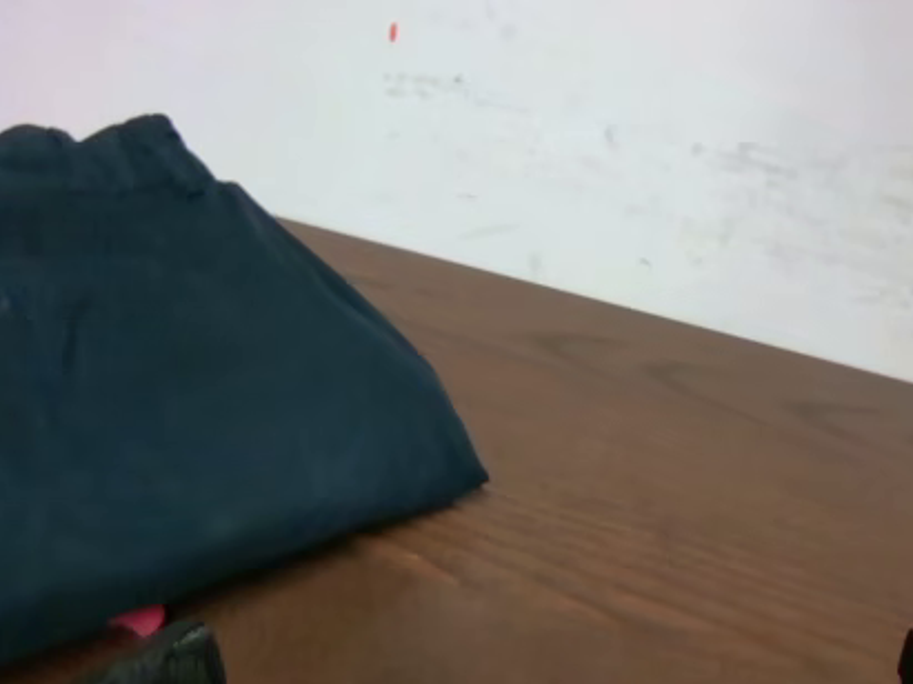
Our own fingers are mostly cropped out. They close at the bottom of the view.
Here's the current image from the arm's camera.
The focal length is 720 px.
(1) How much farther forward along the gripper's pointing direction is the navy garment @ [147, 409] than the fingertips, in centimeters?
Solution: Looks like 15.3 cm.
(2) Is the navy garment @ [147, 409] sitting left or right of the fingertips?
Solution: It's left for the navy garment @ [147, 409].
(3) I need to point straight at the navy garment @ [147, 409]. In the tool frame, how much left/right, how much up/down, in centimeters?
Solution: Move 14.5 cm to the left and 4.1 cm down.
